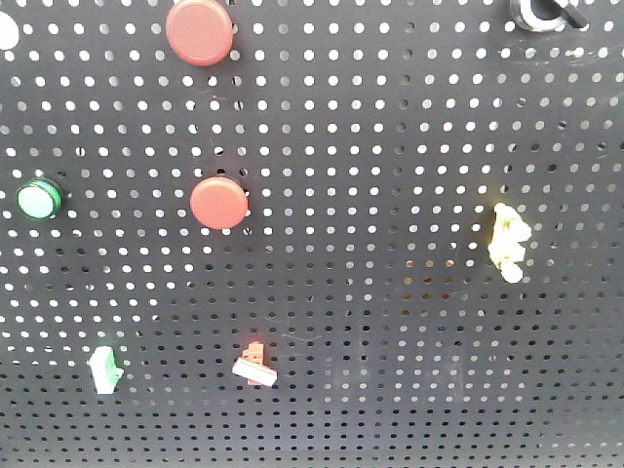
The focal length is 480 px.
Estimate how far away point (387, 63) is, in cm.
31.3
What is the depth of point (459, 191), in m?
0.35
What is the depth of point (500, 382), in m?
0.43
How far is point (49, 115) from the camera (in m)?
0.32
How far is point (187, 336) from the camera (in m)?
0.41
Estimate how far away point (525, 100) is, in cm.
32.5
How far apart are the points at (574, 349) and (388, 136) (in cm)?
26.0
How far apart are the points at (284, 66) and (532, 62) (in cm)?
16.3
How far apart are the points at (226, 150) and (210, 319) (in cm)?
14.5
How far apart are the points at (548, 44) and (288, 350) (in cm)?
30.2
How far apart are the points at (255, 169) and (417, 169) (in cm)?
11.6
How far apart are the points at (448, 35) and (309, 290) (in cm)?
21.1
